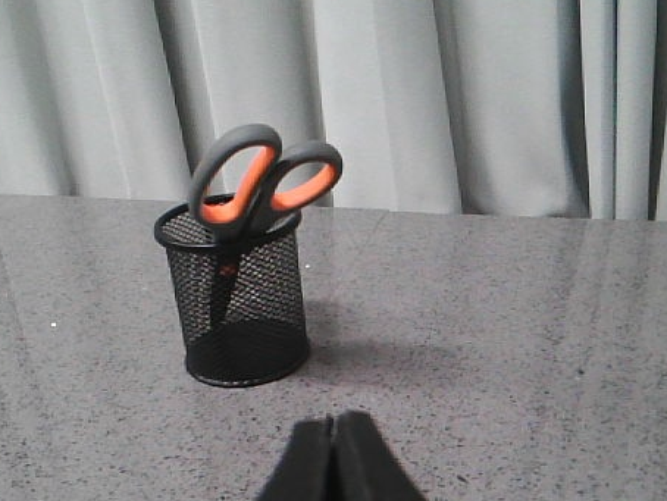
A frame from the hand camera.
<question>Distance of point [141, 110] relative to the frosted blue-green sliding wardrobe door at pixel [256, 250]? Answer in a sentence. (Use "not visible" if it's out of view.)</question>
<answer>not visible</answer>
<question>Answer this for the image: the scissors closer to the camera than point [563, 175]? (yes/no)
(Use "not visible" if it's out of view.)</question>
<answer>Yes.</answer>
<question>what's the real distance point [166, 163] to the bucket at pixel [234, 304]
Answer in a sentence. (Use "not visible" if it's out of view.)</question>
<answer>I get 15 inches.</answer>
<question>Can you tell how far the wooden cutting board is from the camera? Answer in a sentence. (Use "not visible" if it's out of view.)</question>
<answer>not visible</answer>
